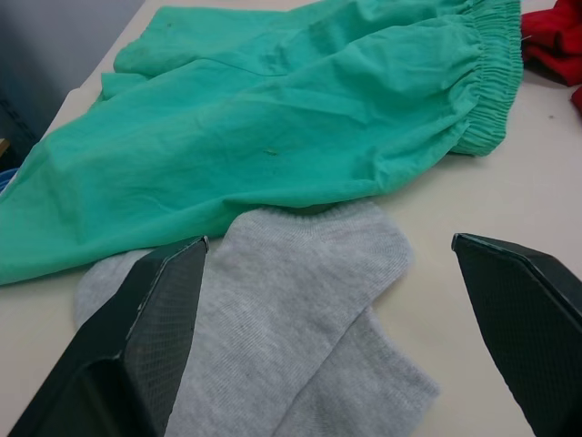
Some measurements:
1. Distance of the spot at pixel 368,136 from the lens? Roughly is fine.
9 inches
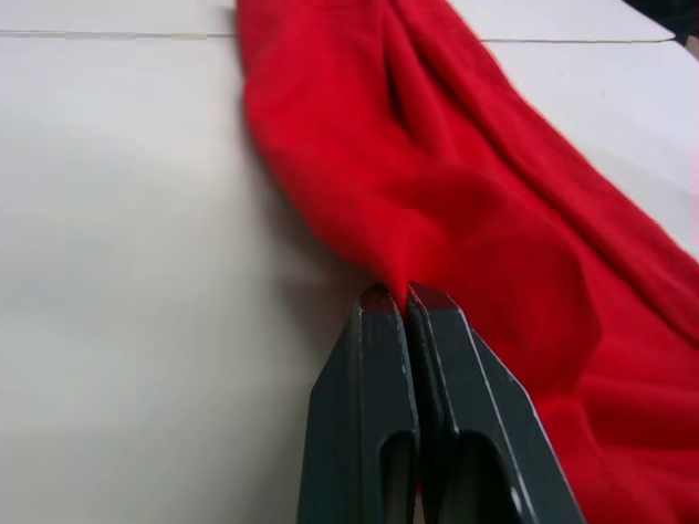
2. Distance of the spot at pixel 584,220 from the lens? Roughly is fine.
6 inches
